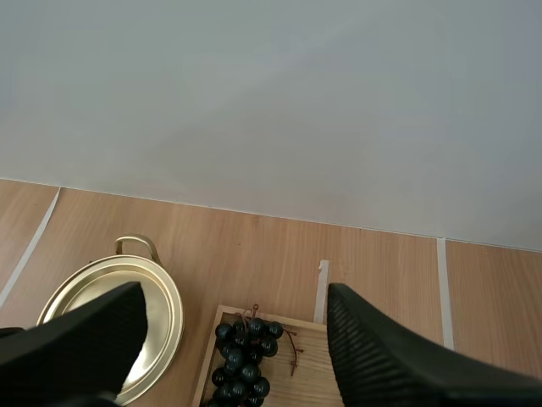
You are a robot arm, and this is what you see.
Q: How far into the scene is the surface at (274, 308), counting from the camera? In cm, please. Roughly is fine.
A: 44 centimetres.
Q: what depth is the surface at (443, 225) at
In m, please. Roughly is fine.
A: 0.45 metres.
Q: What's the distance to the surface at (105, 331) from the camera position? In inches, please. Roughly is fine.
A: 4 inches.
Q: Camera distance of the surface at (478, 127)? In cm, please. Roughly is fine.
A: 29 centimetres.
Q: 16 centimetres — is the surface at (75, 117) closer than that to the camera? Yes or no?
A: No.
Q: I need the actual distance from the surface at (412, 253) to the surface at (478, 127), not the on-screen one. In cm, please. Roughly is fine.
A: 23 centimetres.
